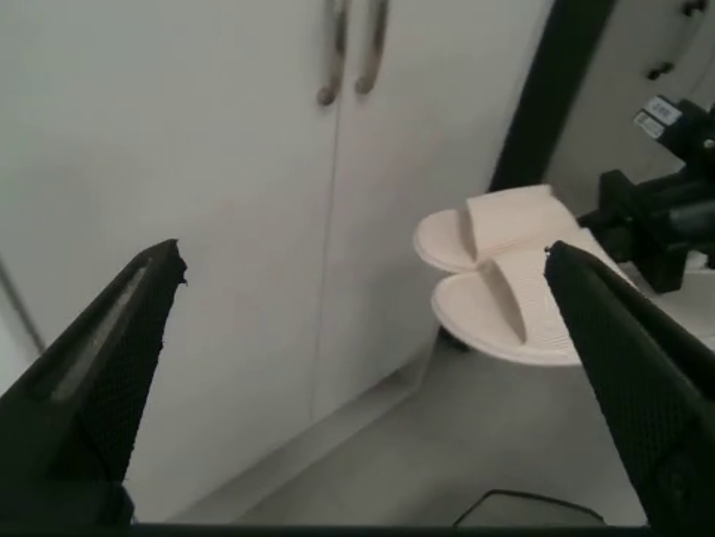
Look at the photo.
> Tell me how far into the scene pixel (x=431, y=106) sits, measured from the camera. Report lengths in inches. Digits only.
11.4
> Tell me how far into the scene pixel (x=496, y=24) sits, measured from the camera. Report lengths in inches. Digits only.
11.6
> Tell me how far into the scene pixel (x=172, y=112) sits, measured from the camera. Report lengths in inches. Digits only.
6.8
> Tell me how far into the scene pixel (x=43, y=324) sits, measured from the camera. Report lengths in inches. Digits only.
7.0
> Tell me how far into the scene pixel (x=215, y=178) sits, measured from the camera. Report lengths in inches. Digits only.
8.0
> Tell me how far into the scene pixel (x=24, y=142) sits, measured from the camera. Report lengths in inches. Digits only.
5.6
